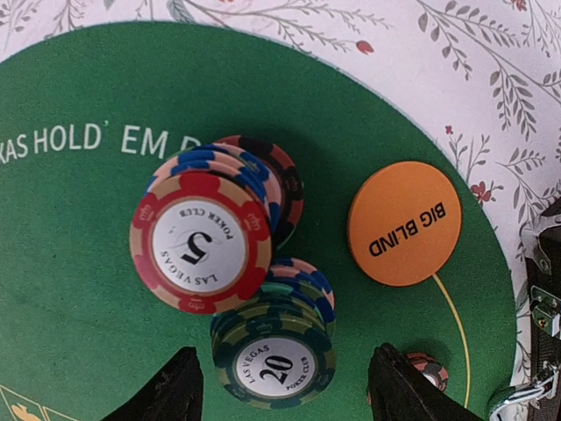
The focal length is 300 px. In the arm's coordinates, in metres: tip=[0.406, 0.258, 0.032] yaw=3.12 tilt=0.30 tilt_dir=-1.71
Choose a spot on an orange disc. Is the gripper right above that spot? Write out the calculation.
Orange disc: at (404, 228)
Spot straight below the gripper: (285, 362)
Gap right in the picture ≈ 0.046 m
Gap up in the picture ≈ 0.042 m
Picture right, in the arm's axes = (cos(yaw), sin(yaw)) = (cos(3.12), sin(3.12)) = (-1.000, 0.022)
Picture up, in the arm's axes = (-sin(yaw), cos(yaw)) = (-0.022, -1.000)
Move = gap right × picture right + gap up × picture up = 0.046 × (-1.000, 0.022) + 0.042 × (-0.022, -1.000) = (-0.047, -0.041) m
Goal = tip + move = (0.406, 0.258) + (-0.047, -0.041) = (0.359, 0.217) m
Length of the move = √((-0.047)² + (-0.041)²) = 0.062 m
Lined up (within 0.02 m)? 0.062 ≥ 0.02, so no
